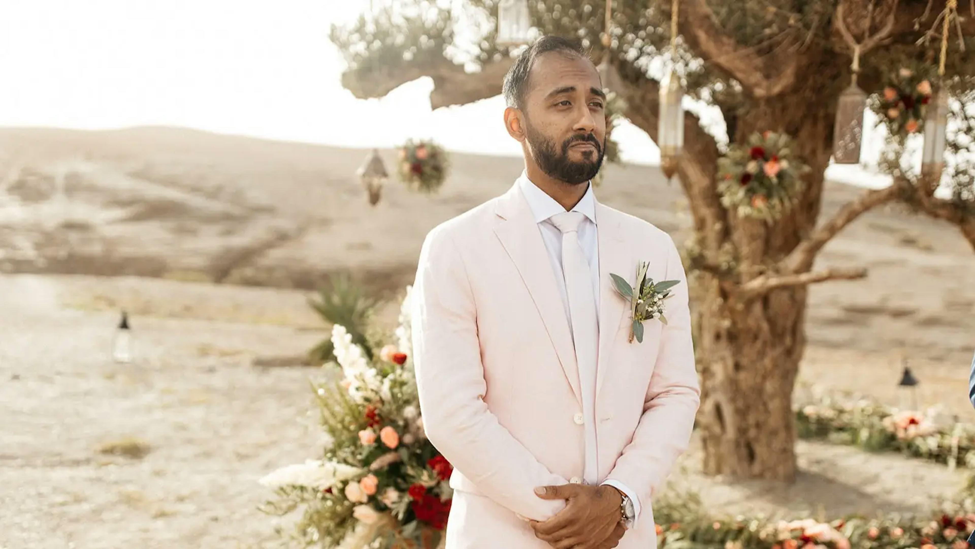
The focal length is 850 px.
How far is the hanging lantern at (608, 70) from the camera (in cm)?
516.8
